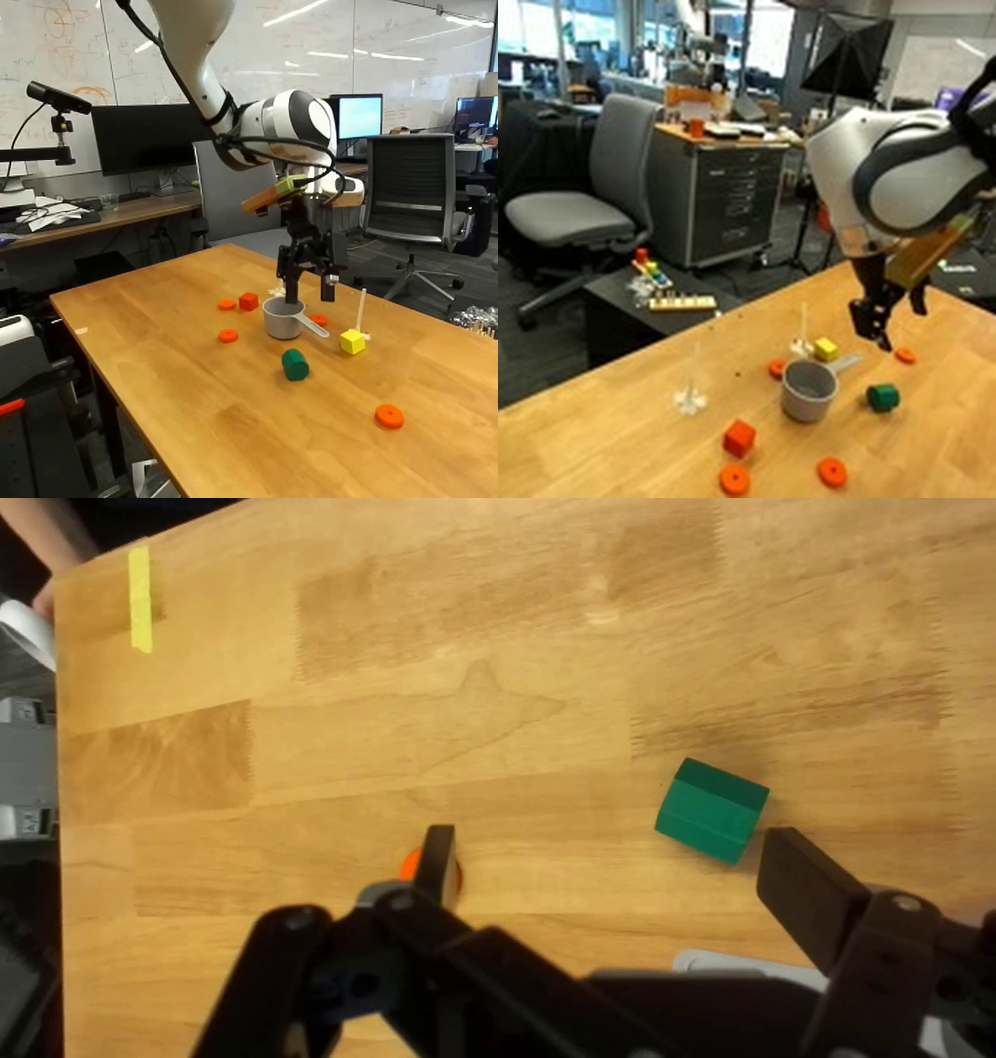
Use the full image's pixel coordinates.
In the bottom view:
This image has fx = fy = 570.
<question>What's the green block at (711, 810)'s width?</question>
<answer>3.9 cm</answer>
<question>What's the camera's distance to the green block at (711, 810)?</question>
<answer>24.4 cm</answer>
